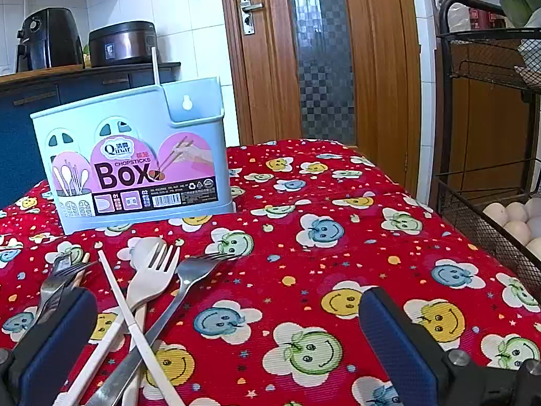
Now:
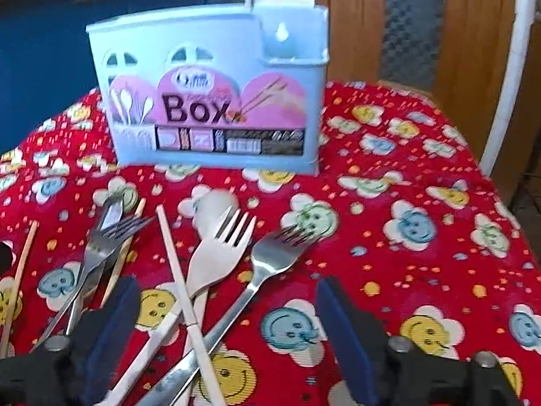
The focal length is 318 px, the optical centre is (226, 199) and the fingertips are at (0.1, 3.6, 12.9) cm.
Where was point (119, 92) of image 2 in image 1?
[60, 169]
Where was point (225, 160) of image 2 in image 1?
[153, 215]
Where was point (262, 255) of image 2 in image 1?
[187, 272]
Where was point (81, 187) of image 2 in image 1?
[34, 251]
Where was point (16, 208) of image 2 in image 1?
out of view
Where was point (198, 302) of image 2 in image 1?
[138, 314]
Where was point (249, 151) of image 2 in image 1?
[172, 204]
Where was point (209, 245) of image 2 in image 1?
[144, 273]
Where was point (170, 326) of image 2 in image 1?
[114, 334]
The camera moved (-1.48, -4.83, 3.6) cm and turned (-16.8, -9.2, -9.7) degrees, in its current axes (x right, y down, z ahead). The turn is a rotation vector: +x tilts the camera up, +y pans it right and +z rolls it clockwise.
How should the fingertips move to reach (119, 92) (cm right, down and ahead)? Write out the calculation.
Match in image 1: (60, 169)
Lens distortion: noticeable, but triangulation still works here
Without the rotation = (60, 169) rotated by (16.8, 9.2, 9.7) degrees = (125, 50)
Shift in y = 50 − 92 = -42 px
Pixels from centre = 50 − 199 = -149 px
Depth = (focal length × move down − pixels from centre × move ahead) / shift = (318 × (-4.83) − (-149) × 3.6) / (-42) = (-1535.94 − (-536.4)) / (-42) = -999.54 / (-42) = 23.8 cm
Right of the camera ≈ -8.7 cm
Down from the camera ≈ -8.6 cm
Offset = (right, down, depth) − fingertips = (-8.7, -8.6, 23.8) − (0.1, 3.6, 12.9) = (-8.8, -12.2, 10.9) cm
If I closed now, would that point be between the fingertips? no
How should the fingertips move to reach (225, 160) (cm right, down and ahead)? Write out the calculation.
Match in image 1: (153, 215)
Lens distortion: small
Without the rotation = (153, 215) rotated by (16.8, 9.2, 9.7) degrees = (210, 113)
Shift in y = 113 − 160 = -47 px
Pixels from centre = 113 − 199 = -86 px
Depth = (focal length × move down − pixels from centre × move ahead) / shift = (318 × (-4.83) − (-86) × 3.6) / (-47) = (-1535.94 − (-309.6)) / (-47) = -1226.34 / (-47) = 26.1 cm
Right of the camera = (x − centre x) × depth / focal length = (225 − 226) × 26.1 / 318 = -0.1 cm
Down from the camera = (y − centre y) × depth / focal length = (160 − 199) × 26.1 / 318 = -3.2 cm
Offset = (right, down, depth) − fingertips = (-0.1, -3.2, 26.1) − (0.1, 3.6, 12.9) = (-0.2, -6.8, 13.2) cm
If I closed now, would that point be between the fingertips? no
